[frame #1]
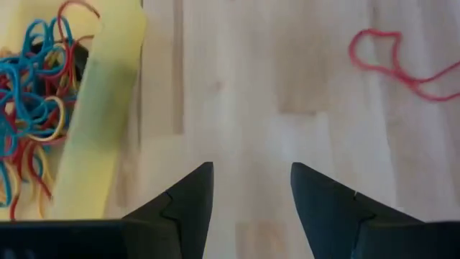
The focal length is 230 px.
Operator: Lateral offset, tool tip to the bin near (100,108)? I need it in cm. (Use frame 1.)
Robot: 11.5 centimeters to the left
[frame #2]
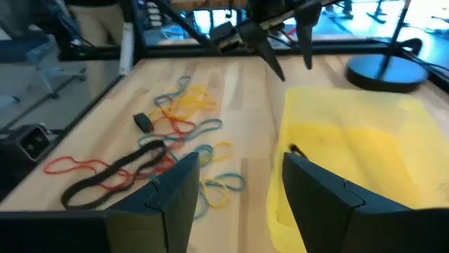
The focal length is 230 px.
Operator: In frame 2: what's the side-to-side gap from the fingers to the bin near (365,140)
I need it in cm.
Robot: 21.5 centimeters to the right
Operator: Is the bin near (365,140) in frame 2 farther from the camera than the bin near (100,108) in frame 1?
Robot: Yes
